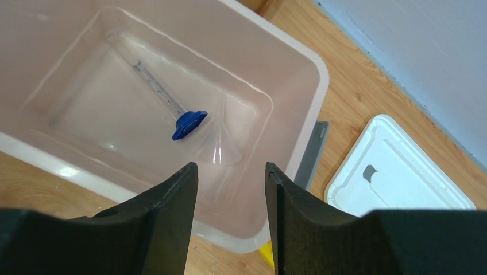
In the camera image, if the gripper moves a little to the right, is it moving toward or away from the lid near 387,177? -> Toward.
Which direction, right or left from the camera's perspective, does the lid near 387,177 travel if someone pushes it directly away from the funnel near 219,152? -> Right.
